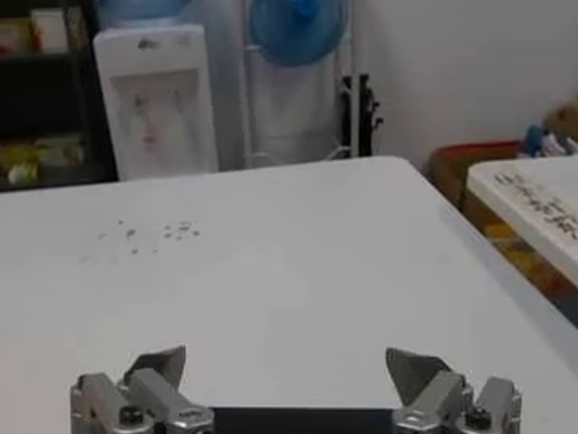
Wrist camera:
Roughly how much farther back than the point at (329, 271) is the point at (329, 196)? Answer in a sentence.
I'd say 5.6 inches.
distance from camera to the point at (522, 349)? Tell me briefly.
Depth: 14.1 inches.
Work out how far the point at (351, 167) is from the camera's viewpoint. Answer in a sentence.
I'd say 26.4 inches.
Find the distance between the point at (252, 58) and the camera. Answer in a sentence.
Its depth is about 71.3 inches.
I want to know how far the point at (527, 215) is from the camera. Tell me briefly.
Roughly 17.4 inches from the viewpoint.
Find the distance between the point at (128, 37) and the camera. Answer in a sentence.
I'd estimate 54.2 inches.
